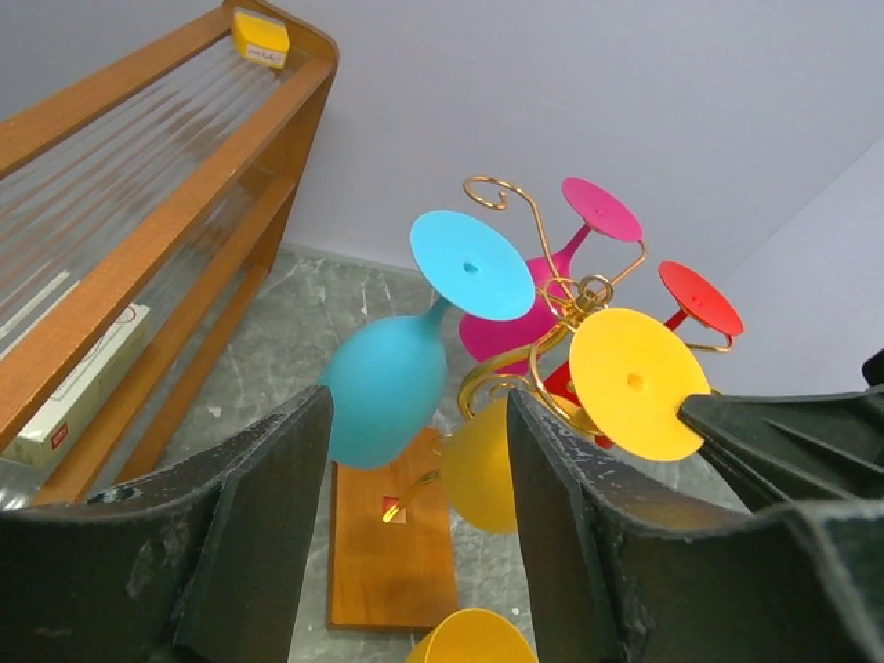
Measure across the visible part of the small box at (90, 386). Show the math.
Real size ≈ 11.1 cm
Edge pixels: (25, 463), (149, 318)
Apparent size = √((149 - 25)² + (463 - 318)²) = 191 px
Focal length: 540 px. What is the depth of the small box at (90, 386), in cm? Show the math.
Distance = focal length · real size / apparent size = 540 · 11.1 / 191 = 31.4 cm
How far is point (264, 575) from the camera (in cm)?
9.7
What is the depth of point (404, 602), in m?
0.479
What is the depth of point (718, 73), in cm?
67.1
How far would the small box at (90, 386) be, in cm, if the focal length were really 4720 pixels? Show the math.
Distance = focal length · real size / apparent size = 4720 · 11.1 / 191 = 274.3 cm
